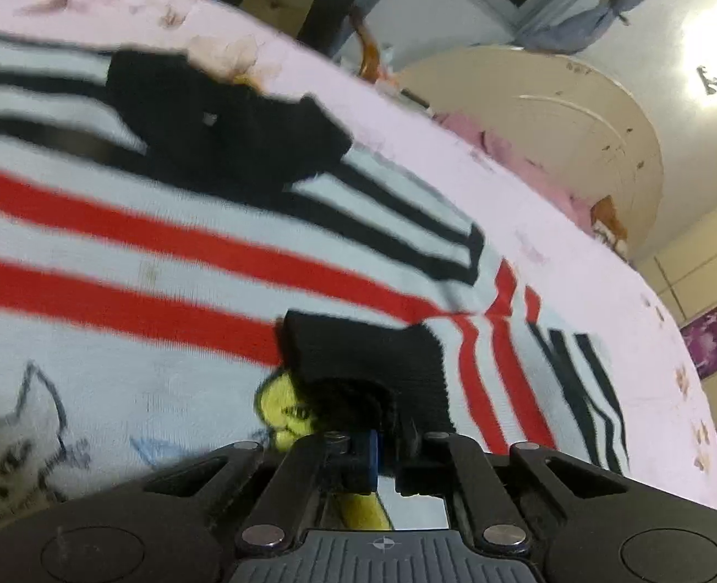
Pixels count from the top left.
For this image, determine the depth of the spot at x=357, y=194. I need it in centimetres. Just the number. 24.5
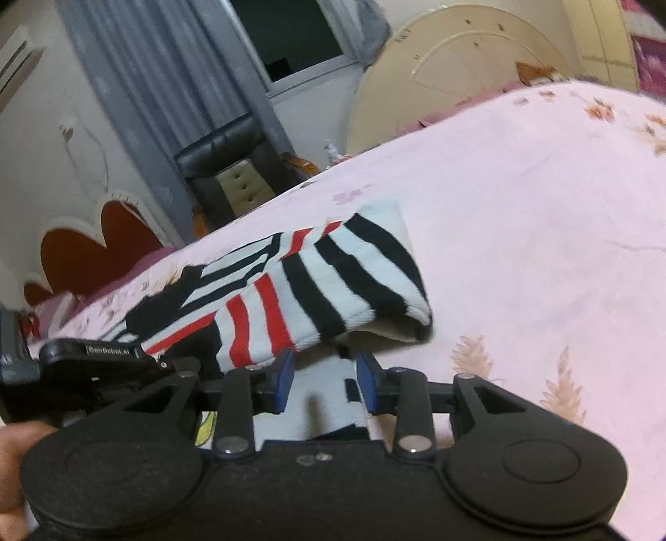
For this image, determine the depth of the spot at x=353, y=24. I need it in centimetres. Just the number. 125.7
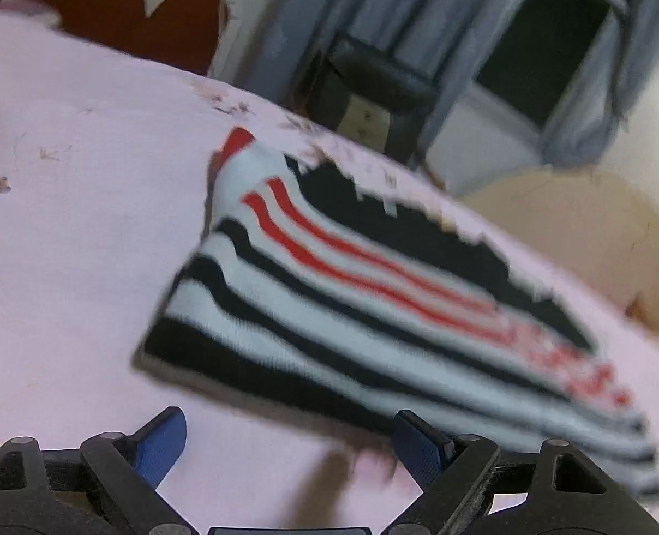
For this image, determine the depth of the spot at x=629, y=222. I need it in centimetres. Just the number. 175.8
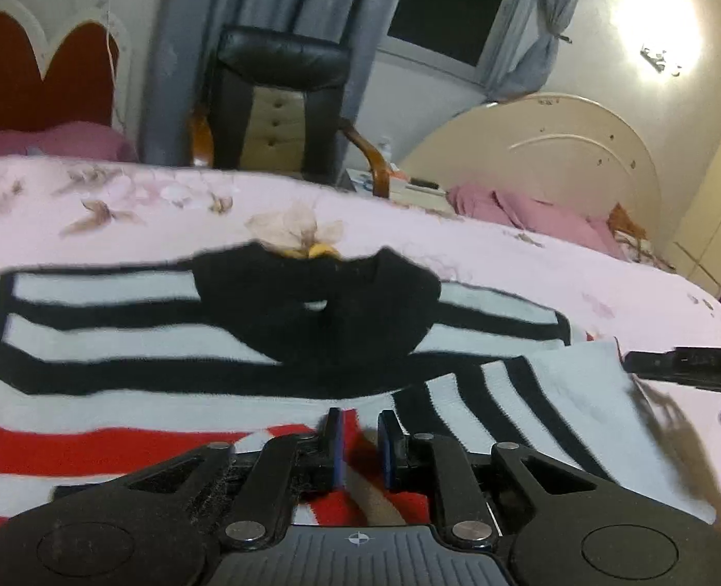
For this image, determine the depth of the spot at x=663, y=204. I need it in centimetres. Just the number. 201.9
